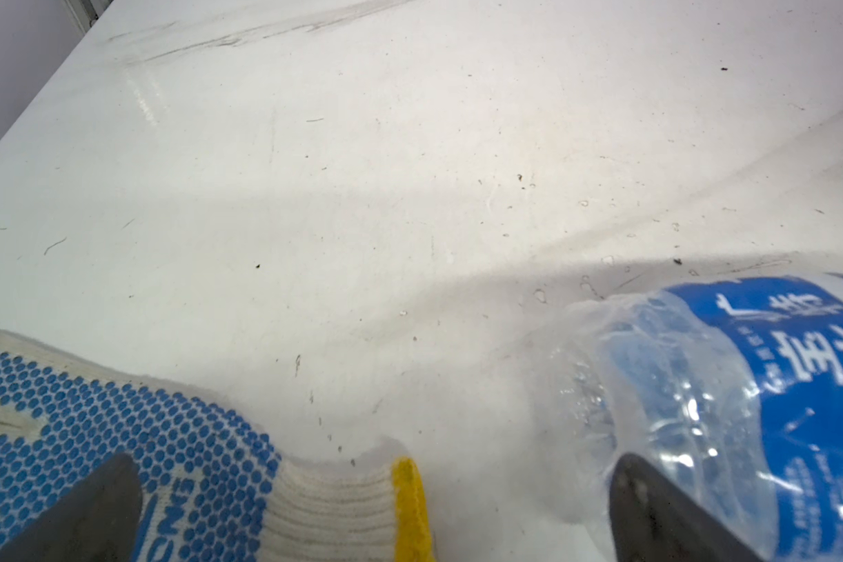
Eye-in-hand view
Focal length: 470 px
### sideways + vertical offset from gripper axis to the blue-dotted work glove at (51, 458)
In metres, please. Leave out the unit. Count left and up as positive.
+0.109, -0.050

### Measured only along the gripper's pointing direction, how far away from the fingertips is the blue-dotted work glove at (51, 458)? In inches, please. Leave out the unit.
1.8

